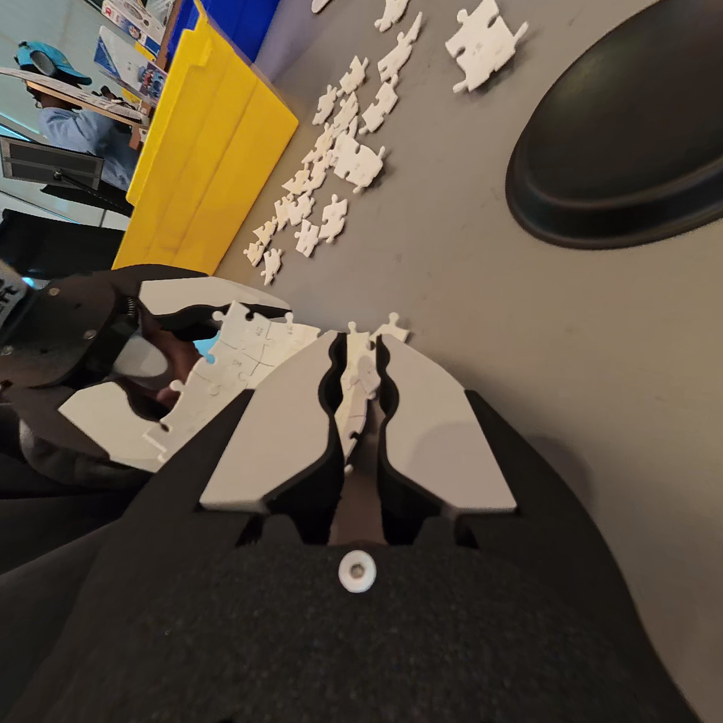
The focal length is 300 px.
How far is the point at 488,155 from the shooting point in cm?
15.3

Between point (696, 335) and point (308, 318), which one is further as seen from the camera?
point (308, 318)

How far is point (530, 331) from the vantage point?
0.398 feet

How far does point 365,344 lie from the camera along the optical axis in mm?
179

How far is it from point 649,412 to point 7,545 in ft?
1.22

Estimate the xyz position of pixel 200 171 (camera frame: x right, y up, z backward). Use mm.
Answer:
(-169, 200, -319)

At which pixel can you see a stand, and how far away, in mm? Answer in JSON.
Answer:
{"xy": [51, 164], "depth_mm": 1300}

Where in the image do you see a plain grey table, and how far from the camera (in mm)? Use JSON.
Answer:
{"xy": [489, 352], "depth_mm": 131}

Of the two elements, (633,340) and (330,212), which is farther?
(330,212)

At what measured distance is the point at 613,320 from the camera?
10.3 centimetres

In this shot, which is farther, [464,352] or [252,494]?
[464,352]

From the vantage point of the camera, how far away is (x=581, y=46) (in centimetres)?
13.1

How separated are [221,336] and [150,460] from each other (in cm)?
7.4

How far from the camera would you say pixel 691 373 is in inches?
3.47

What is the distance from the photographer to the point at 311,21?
1.211 feet

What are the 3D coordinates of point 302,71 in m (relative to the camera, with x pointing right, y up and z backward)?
(-0.068, 0.338, -0.353)

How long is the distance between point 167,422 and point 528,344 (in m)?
0.17

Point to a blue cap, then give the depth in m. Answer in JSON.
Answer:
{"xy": [51, 62], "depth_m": 1.894}

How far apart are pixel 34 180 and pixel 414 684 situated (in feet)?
6.90

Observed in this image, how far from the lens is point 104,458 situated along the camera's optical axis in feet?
0.50
